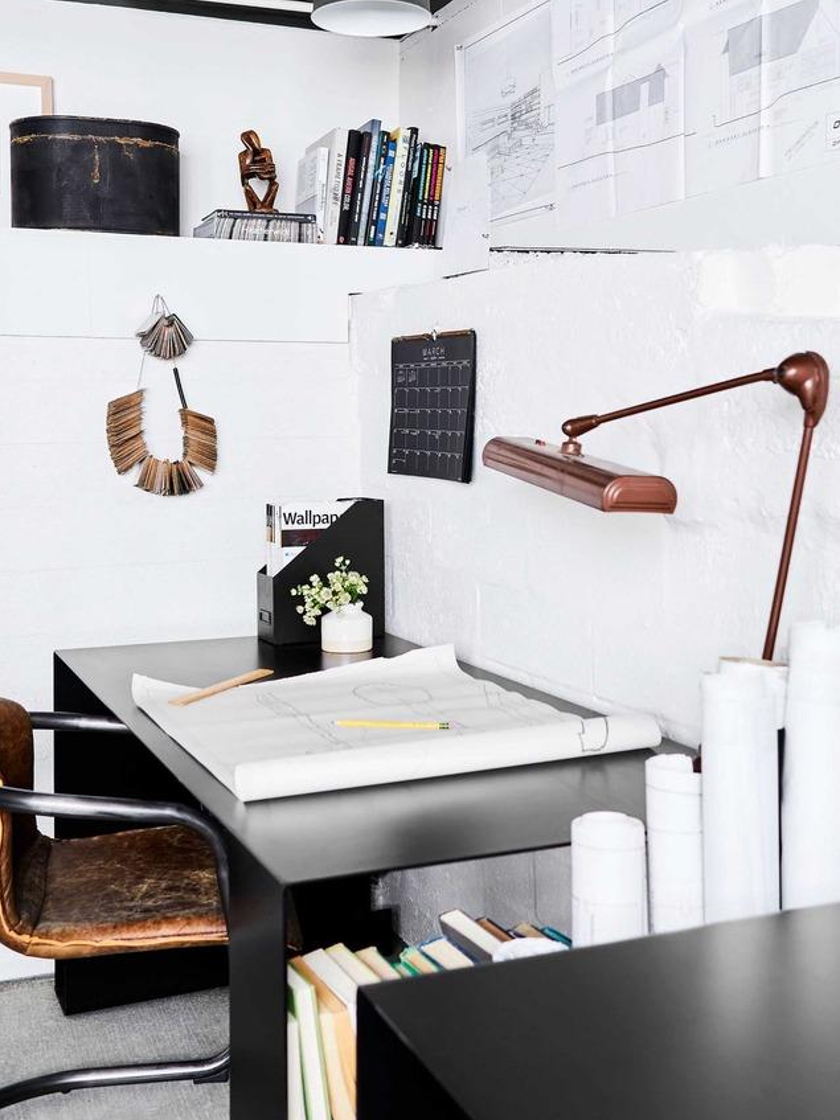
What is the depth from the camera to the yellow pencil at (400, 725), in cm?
192.9
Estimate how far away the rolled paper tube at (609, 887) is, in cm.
130.5
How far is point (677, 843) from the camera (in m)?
1.325
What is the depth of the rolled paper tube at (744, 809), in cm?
127.0
